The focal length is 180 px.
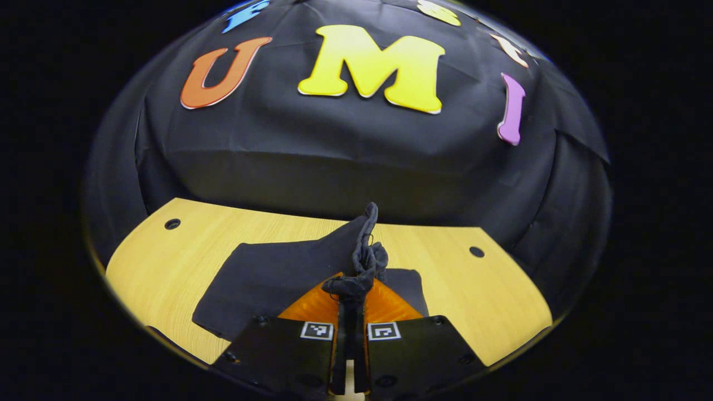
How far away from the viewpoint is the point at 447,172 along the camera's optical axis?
0.419 meters

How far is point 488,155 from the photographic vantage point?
397 mm

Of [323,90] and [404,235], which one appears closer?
[323,90]

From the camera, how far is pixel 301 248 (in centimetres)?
30.2

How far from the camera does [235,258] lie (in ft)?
0.792

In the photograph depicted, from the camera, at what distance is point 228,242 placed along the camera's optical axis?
28.6cm

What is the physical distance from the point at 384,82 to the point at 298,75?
194 millimetres

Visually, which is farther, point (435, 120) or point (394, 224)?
point (394, 224)

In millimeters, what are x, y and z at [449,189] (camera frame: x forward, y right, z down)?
(450, 261, -48)

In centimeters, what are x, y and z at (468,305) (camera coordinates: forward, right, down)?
(23.0, 20.9, 21.2)

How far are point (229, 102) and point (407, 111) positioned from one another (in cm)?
43.6

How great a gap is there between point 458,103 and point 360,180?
34.1 cm

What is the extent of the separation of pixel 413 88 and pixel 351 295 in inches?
17.39

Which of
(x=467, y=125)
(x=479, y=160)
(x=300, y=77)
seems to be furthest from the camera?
(x=479, y=160)

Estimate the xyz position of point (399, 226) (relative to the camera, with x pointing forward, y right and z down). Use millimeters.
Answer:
(480, 119, 68)

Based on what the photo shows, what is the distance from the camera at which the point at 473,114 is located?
33.1 cm

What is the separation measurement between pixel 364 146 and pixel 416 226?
29.3cm

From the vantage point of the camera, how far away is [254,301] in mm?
177

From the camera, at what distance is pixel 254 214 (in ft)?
1.342

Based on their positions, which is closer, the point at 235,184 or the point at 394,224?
the point at 235,184

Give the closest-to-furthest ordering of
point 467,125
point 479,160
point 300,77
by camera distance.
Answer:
point 300,77
point 467,125
point 479,160

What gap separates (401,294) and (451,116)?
0.443 m

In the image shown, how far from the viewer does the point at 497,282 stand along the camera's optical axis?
282mm
